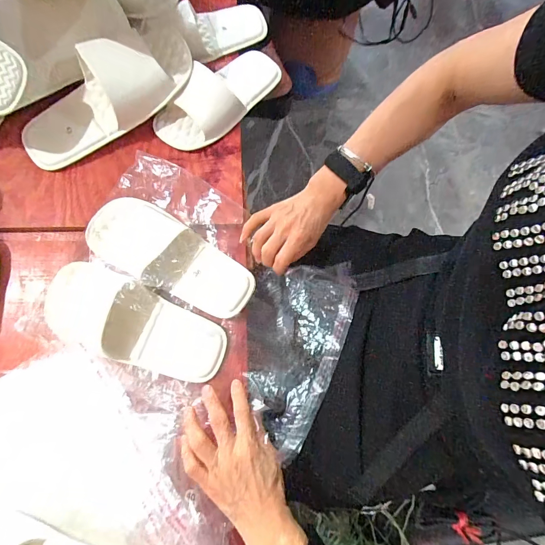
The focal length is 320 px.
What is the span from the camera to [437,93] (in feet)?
1.045

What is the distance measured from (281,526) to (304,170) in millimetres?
884

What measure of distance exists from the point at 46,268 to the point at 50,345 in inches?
4.03

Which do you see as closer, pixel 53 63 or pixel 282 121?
pixel 53 63

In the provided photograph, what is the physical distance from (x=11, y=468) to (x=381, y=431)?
16.44 inches

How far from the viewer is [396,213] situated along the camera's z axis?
3.286ft

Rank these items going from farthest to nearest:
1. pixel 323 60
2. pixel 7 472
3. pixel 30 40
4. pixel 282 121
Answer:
pixel 282 121 → pixel 323 60 → pixel 30 40 → pixel 7 472

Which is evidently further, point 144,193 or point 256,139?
point 256,139

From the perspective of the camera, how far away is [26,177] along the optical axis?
1.431 ft

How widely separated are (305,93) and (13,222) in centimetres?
87.7

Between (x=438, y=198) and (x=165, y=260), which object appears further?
(x=438, y=198)

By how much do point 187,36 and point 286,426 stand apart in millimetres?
552

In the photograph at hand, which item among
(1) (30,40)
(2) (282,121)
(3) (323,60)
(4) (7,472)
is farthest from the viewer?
(2) (282,121)

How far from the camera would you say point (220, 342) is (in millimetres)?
414

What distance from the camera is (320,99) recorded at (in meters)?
1.020

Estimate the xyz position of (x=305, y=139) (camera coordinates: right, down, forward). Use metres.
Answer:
(0.106, -0.425, 1.006)

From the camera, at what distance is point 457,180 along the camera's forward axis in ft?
3.455

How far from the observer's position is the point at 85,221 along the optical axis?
0.438 meters

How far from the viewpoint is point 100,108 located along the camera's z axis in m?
0.448

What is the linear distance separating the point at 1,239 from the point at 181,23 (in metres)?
0.394

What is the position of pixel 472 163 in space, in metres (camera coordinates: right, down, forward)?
(0.682, -0.373, 1.077)

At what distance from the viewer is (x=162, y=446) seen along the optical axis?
13.59 inches

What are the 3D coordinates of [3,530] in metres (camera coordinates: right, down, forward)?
(-0.251, 0.240, 0.297)
